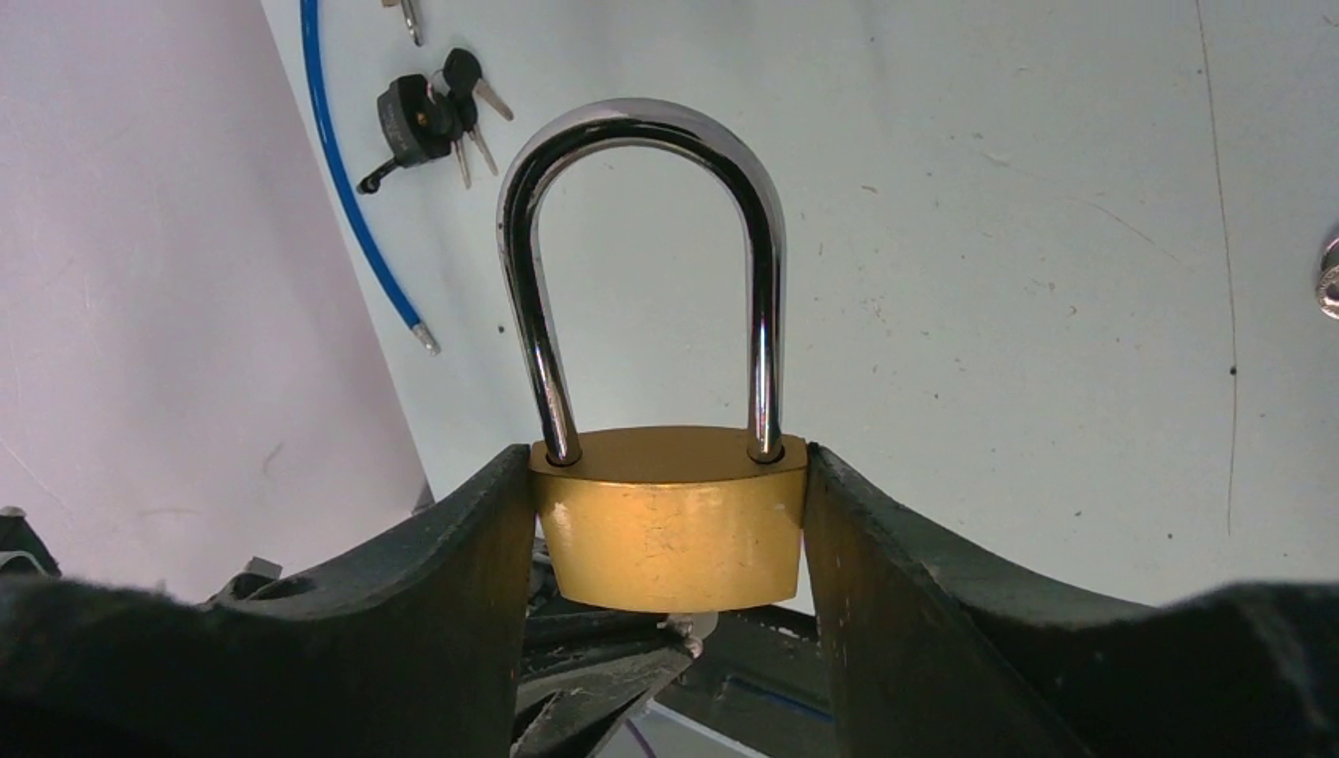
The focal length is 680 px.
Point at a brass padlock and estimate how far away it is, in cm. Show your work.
Location: (671, 501)
Opposite edges: (527, 369), (782, 343)
Size in the image = √((782 − 527)² + (369 − 343)²) = 256 px
True size ≈ 4.9 cm
Distance from the camera = focal length × true size ÷ size in the image = 680 × 4.9 ÷ 256 = 13.0 cm
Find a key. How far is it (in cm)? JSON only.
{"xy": [461, 71], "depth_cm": 44.0}
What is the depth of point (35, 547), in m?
0.16
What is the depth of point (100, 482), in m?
0.58
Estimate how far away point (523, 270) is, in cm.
12.4
